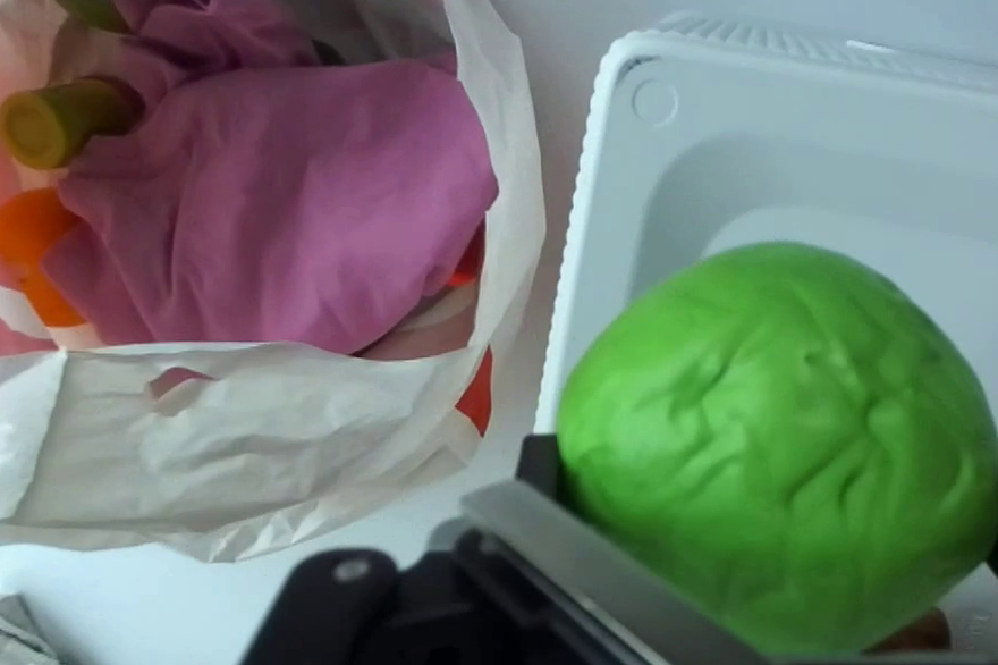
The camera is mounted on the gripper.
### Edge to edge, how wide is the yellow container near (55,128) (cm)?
3.7

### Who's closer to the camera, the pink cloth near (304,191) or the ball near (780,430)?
ball

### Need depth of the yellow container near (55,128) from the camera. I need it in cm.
41.6

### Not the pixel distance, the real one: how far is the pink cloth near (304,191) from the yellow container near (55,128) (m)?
0.133

